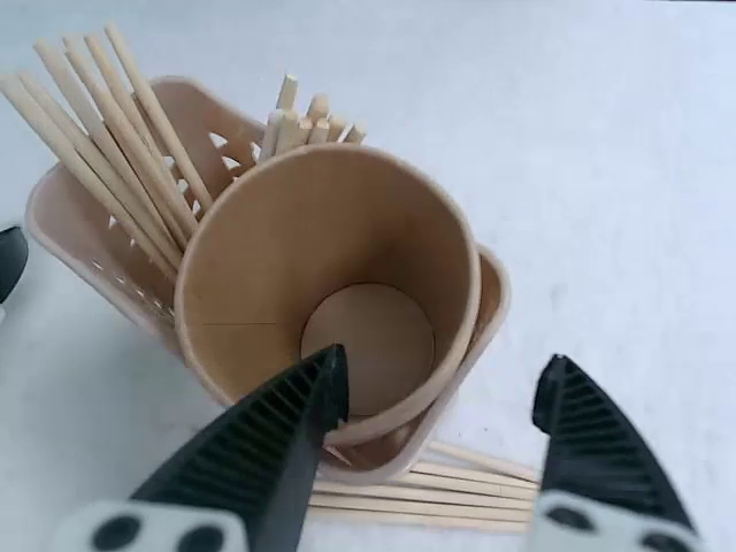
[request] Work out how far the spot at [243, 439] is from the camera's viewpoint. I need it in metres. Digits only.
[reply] 0.096
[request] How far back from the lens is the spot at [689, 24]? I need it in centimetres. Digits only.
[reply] 34.5
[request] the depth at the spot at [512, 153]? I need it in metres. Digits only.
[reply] 0.340
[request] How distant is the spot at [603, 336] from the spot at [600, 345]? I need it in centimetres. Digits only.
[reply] 0.6
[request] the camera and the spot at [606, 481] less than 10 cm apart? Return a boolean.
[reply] True
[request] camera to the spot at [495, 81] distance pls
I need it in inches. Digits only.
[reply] 14.1
